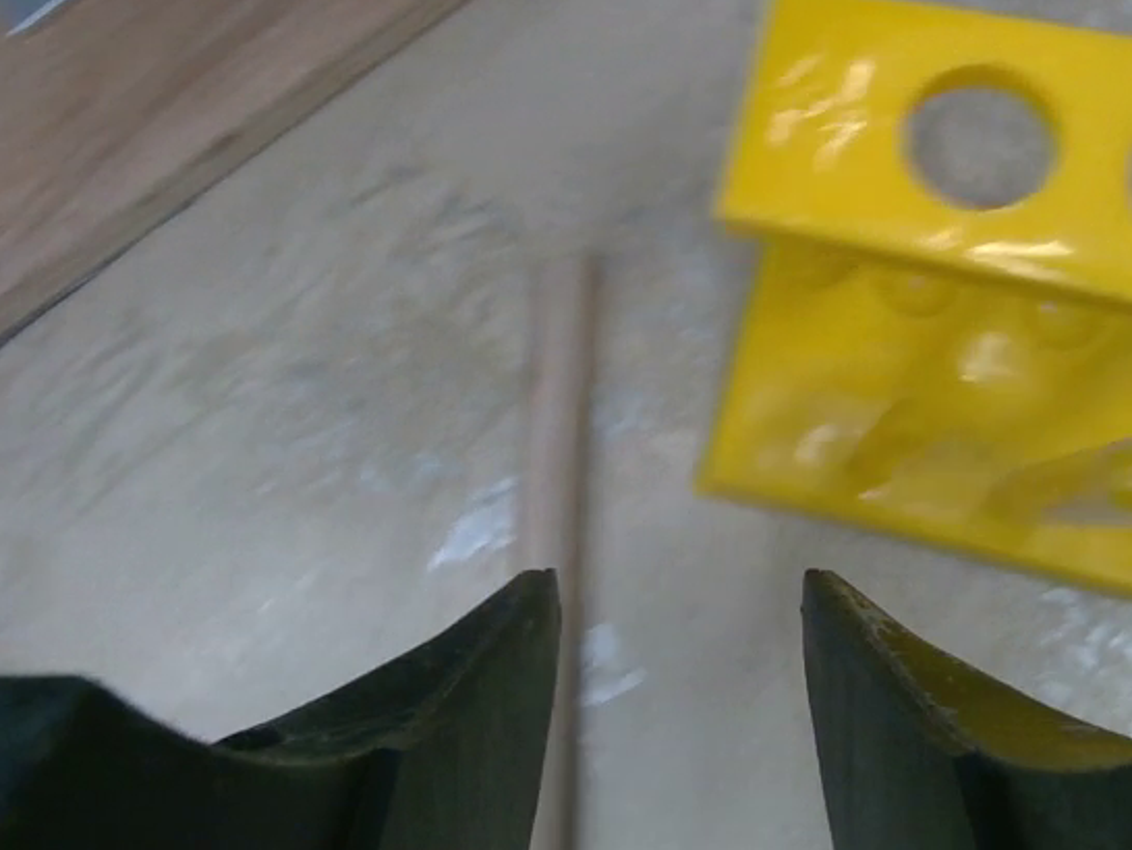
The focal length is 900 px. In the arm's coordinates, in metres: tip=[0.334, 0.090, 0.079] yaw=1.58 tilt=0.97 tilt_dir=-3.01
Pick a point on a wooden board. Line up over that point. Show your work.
Wooden board: pixel (32, 142)
Spot straight below the gripper: (728, 587)
Error right in the image ≈ -0.184 m
Error up in the image ≈ 0.117 m
Image right, in the arm's axes = (cos(yaw), sin(yaw)) = (cos(1.58), sin(1.58)) = (-0.009, 1.000)
Image up, in the arm's axes = (-sin(yaw), cos(yaw)) = (-1.000, -0.009)
Move = error right · image right + error up · image up = -0.184 · (-0.009, 1.000) + 0.117 · (-1.000, -0.009) = (-0.115, -0.185) m
Target = tip + move = (0.334, 0.090) + (-0.115, -0.185) = (0.219, -0.095) m
Distance to move = √((-0.115)² + (-0.185)²) = 0.218 m
Lined up to begin with (within 0.02 m)? 0.218 ≥ 0.02, so no
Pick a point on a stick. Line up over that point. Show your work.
Stick: pixel (562, 318)
Spot straight below the gripper: (728, 587)
Error right in the image ≈ -0.040 m
Error up in the image ≈ 0.065 m
Image right, in the arm's axes = (cos(yaw), sin(yaw)) = (cos(1.58), sin(1.58)) = (-0.009, 1.000)
Image up, in the arm's axes = (-sin(yaw), cos(yaw)) = (-1.000, -0.009)
Move = error right · image right + error up · image up = -0.040 · (-0.009, 1.000) + 0.065 · (-1.000, -0.009) = (-0.065, -0.041) m
Target = tip + move = (0.334, 0.090) + (-0.065, -0.041) = (0.269, 0.049) m
Distance to move = √((-0.065)² + (-0.041)²) = 0.077 m
Lined up to begin with (within 0.02 m)? 0.077 ≥ 0.02, so no
